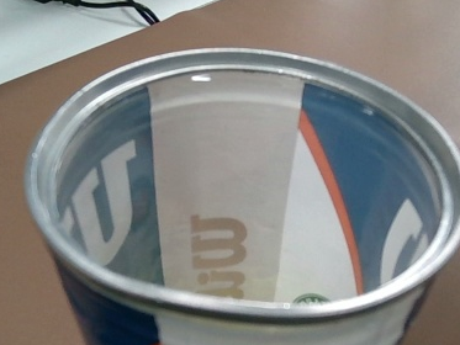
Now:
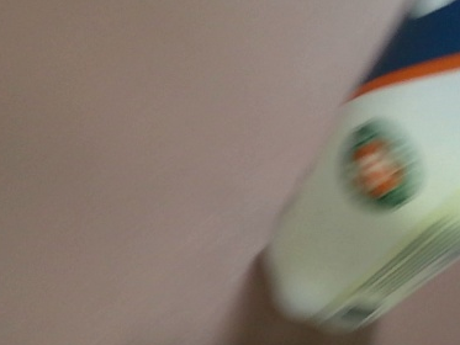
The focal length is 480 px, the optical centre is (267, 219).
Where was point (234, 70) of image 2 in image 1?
hidden
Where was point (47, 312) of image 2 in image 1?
out of view
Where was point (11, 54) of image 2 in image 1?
out of view
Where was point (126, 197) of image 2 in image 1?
out of view
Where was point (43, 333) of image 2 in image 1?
out of view
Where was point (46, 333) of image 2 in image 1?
out of view
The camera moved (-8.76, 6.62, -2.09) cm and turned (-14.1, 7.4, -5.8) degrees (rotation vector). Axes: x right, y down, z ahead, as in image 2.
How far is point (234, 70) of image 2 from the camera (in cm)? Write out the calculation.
Match in image 1: hidden, so can't triangulate
Depth by eye ≈ 32.9 cm
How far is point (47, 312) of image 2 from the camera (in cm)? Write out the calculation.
Match in image 1: out of view, so can't triangulate
Depth by eye ≈ 21.2 cm
